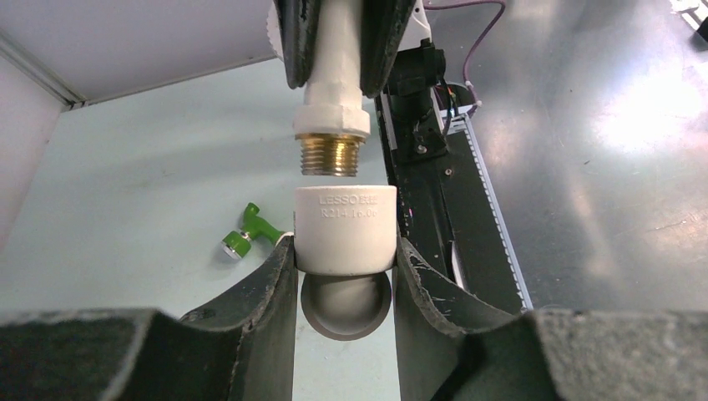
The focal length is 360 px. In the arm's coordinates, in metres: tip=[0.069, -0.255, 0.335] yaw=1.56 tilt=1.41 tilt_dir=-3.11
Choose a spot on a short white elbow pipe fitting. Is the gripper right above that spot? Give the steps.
Short white elbow pipe fitting: at (345, 215)
Where the gripper would land: (350, 244)
Gap right in the picture ≈ 0.007 m
Gap up in the picture ≈ -0.006 m (as if seen from straight overhead; perspective puts the point's pixel above the landing spot)
Picture right, in the arm's axes = (cos(yaw), sin(yaw)) = (cos(1.56), sin(1.56)) = (0.011, 1.000)
Picture up, in the arm's axes = (-sin(yaw), cos(yaw)) = (-1.000, 0.011)
Move = gap right × picture right + gap up × picture up = 0.007 × (0.011, 1.000) + (-0.006) × (-1.000, 0.011) = (0.006, 0.007) m
New position = tip + move = (0.069, -0.255) + (0.006, 0.007) = (0.075, -0.248) m
Length of the move = √(0.006² + 0.007²) = 0.009 m
Lined up (within 0.02 m)? 0.009 < 0.02, so yes
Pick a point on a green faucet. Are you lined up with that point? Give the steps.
Green faucet: at (256, 227)
Where the gripper would land: (350, 244)
Gap right in the picture ≈ -0.211 m
Gap up in the picture ≈ 0.171 m
Picture right, in the arm's axes = (cos(yaw), sin(yaw)) = (cos(1.56), sin(1.56)) = (0.011, 1.000)
Picture up, in the arm's axes = (-sin(yaw), cos(yaw)) = (-1.000, 0.011)
Move = gap right × picture right + gap up × picture up = -0.211 × (0.011, 1.000) + 0.171 × (-1.000, 0.011) = (-0.173, -0.209) m
New position = tip + move = (0.069, -0.255) + (-0.173, -0.209) = (-0.104, -0.464) m
Length of the move = √((-0.173)² + (-0.209)²) = 0.271 m
Lined up (within 0.02 m)? 0.271 ≥ 0.02, so no
